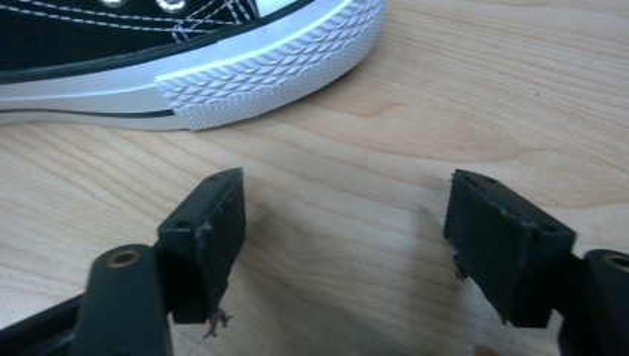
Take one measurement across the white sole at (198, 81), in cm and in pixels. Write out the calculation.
Actual size ≈ 13.3 cm
Opposite edges: (52, 121), (377, 33)
Size in pixels = √((377 - 52)² + (121 - 33)²) = 337 px
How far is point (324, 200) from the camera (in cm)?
11.3
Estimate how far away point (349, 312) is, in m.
0.095
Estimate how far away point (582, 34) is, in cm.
15.7
